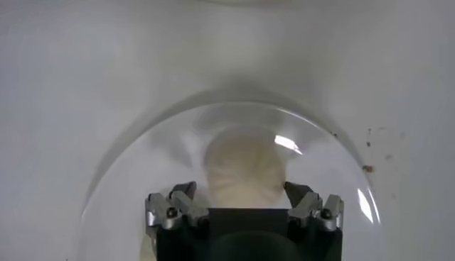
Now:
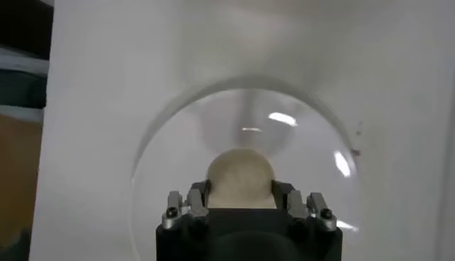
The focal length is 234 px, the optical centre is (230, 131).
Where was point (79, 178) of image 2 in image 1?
out of view
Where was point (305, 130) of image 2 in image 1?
[305, 148]
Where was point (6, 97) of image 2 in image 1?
out of view
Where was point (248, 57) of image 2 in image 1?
[225, 64]
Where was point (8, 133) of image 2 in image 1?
out of view
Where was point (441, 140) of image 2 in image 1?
out of view
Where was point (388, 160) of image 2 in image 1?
[408, 174]
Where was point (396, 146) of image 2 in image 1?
[415, 156]
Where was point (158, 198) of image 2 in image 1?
out of view
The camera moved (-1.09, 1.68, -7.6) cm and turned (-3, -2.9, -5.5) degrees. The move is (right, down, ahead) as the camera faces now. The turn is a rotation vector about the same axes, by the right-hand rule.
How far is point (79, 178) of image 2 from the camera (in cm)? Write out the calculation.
Match in image 1: out of view, so can't triangulate
Estimated depth ~ 32.2 cm
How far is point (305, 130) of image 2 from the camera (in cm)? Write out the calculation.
Match in image 1: (305, 148)
Lens distortion: small
Without the rotation = (305, 148) rotated by (3, 2.9, 5.5) degrees = (317, 144)
Disparity in y = 144 - 130 = 14 px
Pixels from centre = 144 - 131 = 13 px
Depth = (focal length * move down - pixels from centre * move ahead) / disparity = (234 * 1.68 - 13 * (-7.6)) / 14 = (393.12 - (-98.8)) / 14 = 491.92 / 14 = 35.1 cm
